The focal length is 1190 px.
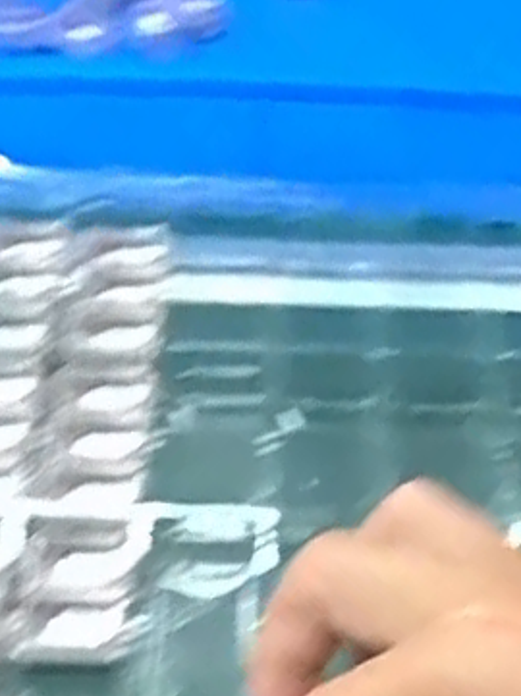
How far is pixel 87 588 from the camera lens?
15.34 inches

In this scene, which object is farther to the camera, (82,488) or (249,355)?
(249,355)

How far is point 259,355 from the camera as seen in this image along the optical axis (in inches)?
18.44

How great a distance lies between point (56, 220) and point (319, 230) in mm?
112

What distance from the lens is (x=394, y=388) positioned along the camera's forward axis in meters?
0.464

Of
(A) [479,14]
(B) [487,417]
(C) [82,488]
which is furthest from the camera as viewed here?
(A) [479,14]

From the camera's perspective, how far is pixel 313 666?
0.893ft

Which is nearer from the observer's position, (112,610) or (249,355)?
(112,610)

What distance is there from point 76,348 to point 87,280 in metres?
0.035

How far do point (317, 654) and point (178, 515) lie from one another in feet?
0.469

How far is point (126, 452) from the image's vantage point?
430mm

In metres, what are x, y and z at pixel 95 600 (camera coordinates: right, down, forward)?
(-0.055, 0.083, 0.387)

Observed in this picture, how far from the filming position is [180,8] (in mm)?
671

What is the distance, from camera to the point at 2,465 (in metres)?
0.426

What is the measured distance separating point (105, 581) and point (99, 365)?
10.0 centimetres

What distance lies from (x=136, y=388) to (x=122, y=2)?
29.7 centimetres

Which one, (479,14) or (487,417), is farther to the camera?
(479,14)

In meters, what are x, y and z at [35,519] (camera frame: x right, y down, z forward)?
(-0.078, 0.060, 0.410)

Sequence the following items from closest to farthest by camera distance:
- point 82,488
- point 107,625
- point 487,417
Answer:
point 107,625 → point 82,488 → point 487,417

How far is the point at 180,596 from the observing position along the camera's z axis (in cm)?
38.3

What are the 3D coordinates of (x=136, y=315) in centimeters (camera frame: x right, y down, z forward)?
(-4.9, -1.2, 48.0)

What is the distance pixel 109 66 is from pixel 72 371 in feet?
0.745

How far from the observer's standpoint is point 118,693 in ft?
1.202
